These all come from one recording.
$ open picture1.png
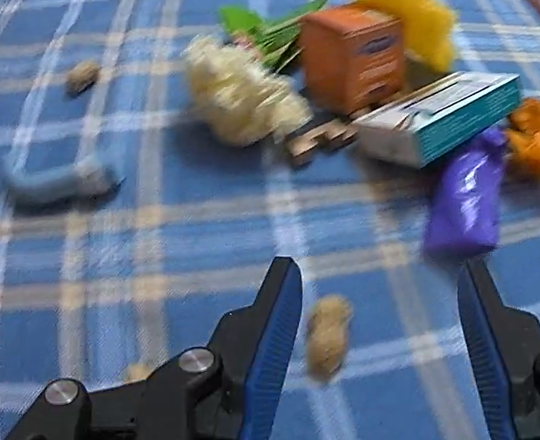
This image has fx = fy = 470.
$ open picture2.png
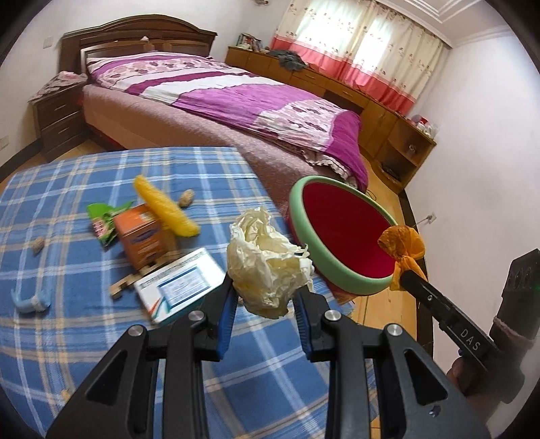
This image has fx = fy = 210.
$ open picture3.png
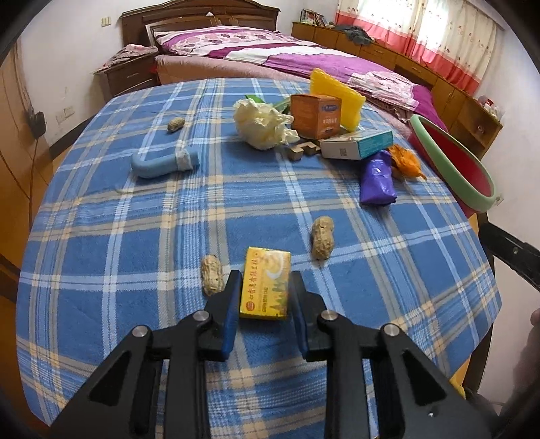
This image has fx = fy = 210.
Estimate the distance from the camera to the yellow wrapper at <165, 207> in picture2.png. 18.3 centimetres, roughly.
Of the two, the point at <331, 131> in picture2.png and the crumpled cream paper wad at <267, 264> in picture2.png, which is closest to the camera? the crumpled cream paper wad at <267, 264> in picture2.png
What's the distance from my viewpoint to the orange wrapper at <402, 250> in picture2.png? About 17.3 centimetres from the camera.
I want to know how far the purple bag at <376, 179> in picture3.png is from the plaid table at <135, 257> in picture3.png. Straight line: 21.7 centimetres.
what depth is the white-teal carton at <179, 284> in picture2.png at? It's roughly 18.6 centimetres from the lens.
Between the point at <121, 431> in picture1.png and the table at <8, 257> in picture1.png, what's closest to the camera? the point at <121, 431> in picture1.png
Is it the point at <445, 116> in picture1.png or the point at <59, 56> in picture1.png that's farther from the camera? That's the point at <59, 56> in picture1.png.
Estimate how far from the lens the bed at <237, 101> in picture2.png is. I'd say 78.7 centimetres.
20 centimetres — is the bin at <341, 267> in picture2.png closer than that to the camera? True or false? false
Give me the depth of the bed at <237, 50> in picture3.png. Roughly 89.9 centimetres.
